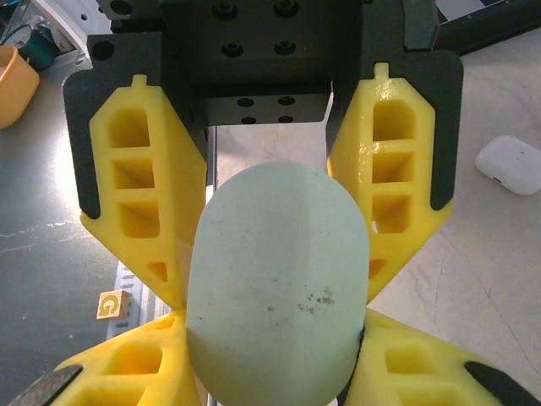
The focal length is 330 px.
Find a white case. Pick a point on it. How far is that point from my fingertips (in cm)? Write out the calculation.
Where the fingertips would meet: pixel (271, 329), depth ≈ 9.3 cm
White case: pixel (510, 161), depth ≈ 30.5 cm
Ahead = object depth - fingertip depth = 30.5 - 9.3 = 21.2 cm
Right of the fingertips ≈ 22.4 cm
Down from the fingertips ≈ -7.5 cm
Straight-line distance = √(ahead² + right² + down²) = √(21.2² + 22.4² + (-7.5)²) = 31.7 cm
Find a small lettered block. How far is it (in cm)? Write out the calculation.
Location: (113, 302)
Edge pixels: (98, 304), (128, 304)
Size in pixels = 128 - 98 = 30 px
Real size ≈ 3.4 cm
Distance from the camera = focal length × real size / size in pixels = 330 × 3.4 / 30 = 37.4 cm
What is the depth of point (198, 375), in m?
0.060
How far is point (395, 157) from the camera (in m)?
0.084
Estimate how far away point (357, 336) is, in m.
0.073
